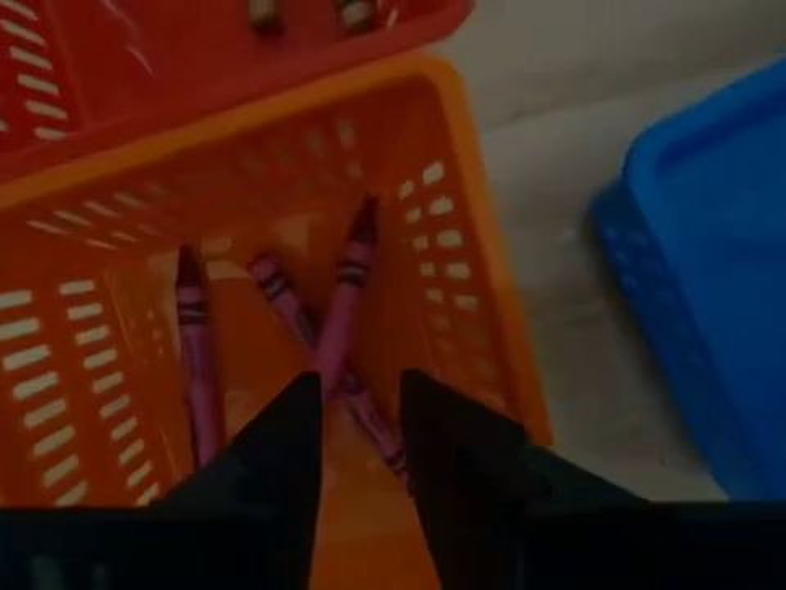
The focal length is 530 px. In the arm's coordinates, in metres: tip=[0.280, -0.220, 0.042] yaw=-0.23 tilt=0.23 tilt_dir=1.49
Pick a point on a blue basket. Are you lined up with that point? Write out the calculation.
Blue basket: pixel (716, 218)
Where the gripper would land: (359, 345)
Gap right in the image ~ 0.098 m
Gap up in the image ~ 0.036 m
Image right, in the arm's axes = (cos(yaw), sin(yaw)) = (cos(-0.23), sin(-0.23)) = (0.974, -0.228)
Image up, in the arm's axes = (-sin(yaw), cos(yaw)) = (0.228, 0.974)
Move = gap right * image right + gap up * image up = 0.098 * (0.974, -0.228) + 0.036 * (0.228, 0.974) = (0.104, 0.013) m
Target = tip + move = (0.280, -0.220) + (0.104, 0.013) = (0.384, -0.207) m
Distance to move = sqrt(0.104**2 + 0.013**2) = 0.105 m
Lined up (within 0.02 m)? 0.105 >= 0.02, so no
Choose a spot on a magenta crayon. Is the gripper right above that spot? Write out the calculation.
Magenta crayon: pixel (192, 305)
Where the gripper would land: (359, 345)
Gap right in the image ~ -0.048 m
Gap up in the image ~ 0.012 m
Image right, in the arm's axes = (cos(yaw), sin(yaw)) = (cos(-0.23), sin(-0.23)) = (0.974, -0.228)
Image up, in the arm's axes = (-sin(yaw), cos(yaw)) = (0.228, 0.974)
Move = gap right * image right + gap up * image up = -0.048 * (0.974, -0.228) + 0.012 * (0.228, 0.974) = (-0.044, 0.023) m
Target = tip + move = (0.280, -0.220) + (-0.044, 0.023) = (0.236, -0.197) m
Distance to move = sqrt((-0.044)**2 + 0.023**2) = 0.050 m
Lined up (within 0.02 m)? 0.050 >= 0.02, so no
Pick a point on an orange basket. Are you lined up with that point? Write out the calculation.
Orange basket: pixel (43, 256)
Where the gripper would land: (359, 345)
Gap right in the image ~ -0.078 m
Gap up in the image ~ 0.027 m
Image right, in the arm's axes = (cos(yaw), sin(yaw)) = (cos(-0.23), sin(-0.23)) = (0.974, -0.228)
Image up, in the arm's axes = (-sin(yaw), cos(yaw)) = (0.228, 0.974)
Move = gap right * image right + gap up * image up = -0.078 * (0.974, -0.228) + 0.027 * (0.228, 0.974) = (-0.070, 0.044) m
Target = tip + move = (0.280, -0.220) + (-0.070, 0.044) = (0.210, -0.176) m
Distance to move = sqrt((-0.070)**2 + 0.044**2) = 0.083 m
Lined up (within 0.02 m)? 0.083 >= 0.02, so no
